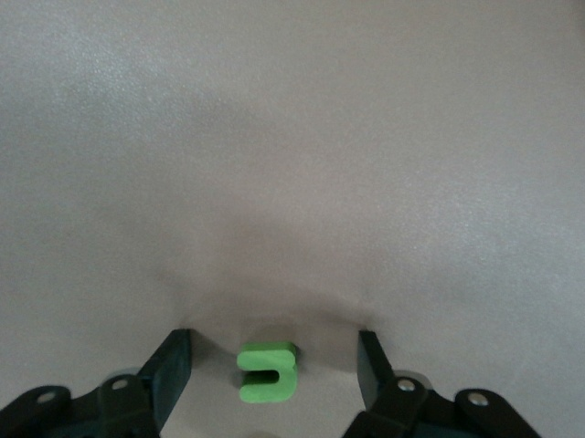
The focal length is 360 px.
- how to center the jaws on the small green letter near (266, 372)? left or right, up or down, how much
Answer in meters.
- Just 0.002 meters left and 0.001 meters down.
